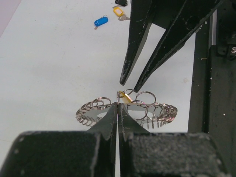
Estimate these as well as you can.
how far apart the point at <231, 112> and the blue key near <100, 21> Roughly 45.1 centimetres
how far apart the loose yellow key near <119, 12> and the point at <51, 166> Roughly 53.6 centimetres
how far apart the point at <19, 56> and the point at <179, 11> Roughly 56.8 centimetres
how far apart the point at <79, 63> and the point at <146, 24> Roughly 35.7 centimetres
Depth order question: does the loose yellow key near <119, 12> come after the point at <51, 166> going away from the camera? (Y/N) Y
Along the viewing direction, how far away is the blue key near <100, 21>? Roughly 48.1 centimetres
